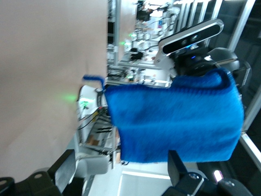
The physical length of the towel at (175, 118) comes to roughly 16 centimeters.
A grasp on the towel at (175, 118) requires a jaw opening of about 10 centimeters.
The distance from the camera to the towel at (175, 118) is 20 centimeters.
